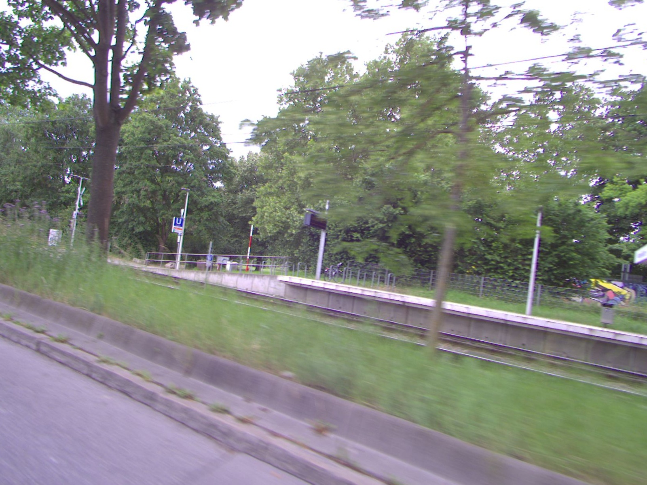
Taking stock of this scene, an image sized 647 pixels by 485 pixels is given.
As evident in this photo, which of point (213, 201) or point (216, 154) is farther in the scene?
point (216, 154)

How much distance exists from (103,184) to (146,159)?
2438 cm

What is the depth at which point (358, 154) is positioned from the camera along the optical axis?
4.58 metres

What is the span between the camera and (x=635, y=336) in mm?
12239

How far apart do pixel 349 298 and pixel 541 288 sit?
9.25 metres

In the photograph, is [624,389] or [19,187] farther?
[19,187]

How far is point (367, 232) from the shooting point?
2311 centimetres

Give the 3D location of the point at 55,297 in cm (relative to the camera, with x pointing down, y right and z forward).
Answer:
(74, -377, 544)

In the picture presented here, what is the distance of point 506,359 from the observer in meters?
11.5

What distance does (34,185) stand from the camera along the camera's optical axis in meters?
37.0

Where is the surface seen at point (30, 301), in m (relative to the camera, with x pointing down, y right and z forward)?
(0.80, -4.15, 5.47)

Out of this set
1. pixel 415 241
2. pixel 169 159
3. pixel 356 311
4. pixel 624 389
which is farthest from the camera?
pixel 169 159

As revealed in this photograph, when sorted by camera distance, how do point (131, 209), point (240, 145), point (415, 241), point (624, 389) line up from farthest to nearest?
point (131, 209)
point (415, 241)
point (624, 389)
point (240, 145)

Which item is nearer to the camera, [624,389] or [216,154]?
[624,389]

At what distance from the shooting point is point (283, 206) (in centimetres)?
2966

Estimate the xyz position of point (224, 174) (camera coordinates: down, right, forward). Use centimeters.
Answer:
(-613, -929, 3719)

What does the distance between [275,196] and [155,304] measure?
2835cm

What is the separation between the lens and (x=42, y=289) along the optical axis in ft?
18.9

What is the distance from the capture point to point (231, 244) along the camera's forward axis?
4356 centimetres

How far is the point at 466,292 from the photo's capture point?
812 inches

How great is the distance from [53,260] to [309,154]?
14.4 feet

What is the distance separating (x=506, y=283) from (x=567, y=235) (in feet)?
11.1

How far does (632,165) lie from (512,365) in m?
8.63
